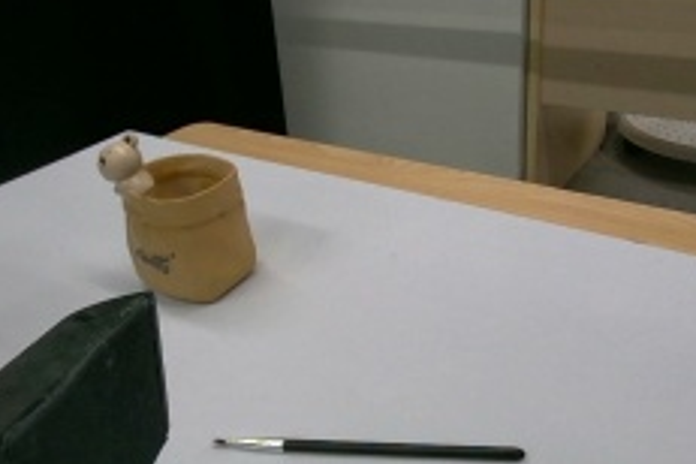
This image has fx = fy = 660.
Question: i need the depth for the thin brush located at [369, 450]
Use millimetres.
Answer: 309 millimetres.

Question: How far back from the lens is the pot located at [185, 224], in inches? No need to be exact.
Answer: 16 inches.

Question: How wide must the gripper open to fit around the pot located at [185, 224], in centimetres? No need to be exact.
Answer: 8 centimetres.

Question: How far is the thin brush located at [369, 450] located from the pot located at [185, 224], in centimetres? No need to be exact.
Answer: 18 centimetres.

